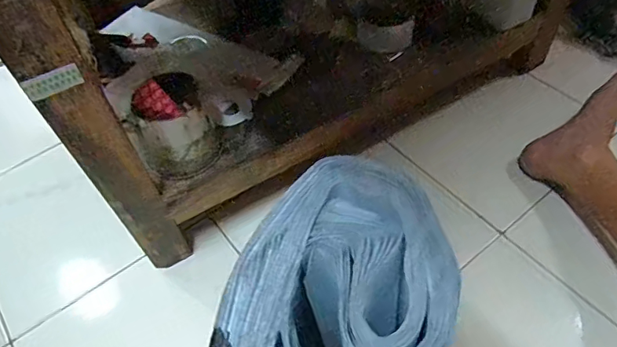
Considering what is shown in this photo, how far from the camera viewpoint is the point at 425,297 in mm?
267

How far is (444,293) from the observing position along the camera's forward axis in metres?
0.268

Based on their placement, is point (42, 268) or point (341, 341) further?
point (42, 268)

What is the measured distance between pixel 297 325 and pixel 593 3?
2.844 ft

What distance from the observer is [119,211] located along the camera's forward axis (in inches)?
21.53

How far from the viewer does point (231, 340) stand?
10.32 inches

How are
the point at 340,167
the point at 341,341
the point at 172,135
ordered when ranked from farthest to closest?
the point at 172,135
the point at 340,167
the point at 341,341

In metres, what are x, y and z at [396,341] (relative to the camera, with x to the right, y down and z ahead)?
(0.047, 0.090, 0.254)

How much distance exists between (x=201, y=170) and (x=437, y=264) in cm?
37.3

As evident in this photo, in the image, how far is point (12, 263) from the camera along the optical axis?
0.745m

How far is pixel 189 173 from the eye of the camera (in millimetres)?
577

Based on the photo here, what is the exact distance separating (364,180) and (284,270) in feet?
0.270

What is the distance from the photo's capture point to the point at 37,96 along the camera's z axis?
0.404 metres

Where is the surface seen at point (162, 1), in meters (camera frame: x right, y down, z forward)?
(-0.257, -0.304, 0.842)

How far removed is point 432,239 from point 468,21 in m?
0.567

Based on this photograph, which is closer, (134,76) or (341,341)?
(341,341)

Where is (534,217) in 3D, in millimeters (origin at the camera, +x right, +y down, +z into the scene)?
(317, 61, 669)

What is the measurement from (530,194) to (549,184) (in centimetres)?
3.1

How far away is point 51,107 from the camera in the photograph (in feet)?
1.375

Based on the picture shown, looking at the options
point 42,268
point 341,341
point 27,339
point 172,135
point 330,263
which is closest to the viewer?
point 341,341

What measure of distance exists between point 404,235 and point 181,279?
0.492 metres

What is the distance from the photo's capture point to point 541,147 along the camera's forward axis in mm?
701

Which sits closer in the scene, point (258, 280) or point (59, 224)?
point (258, 280)
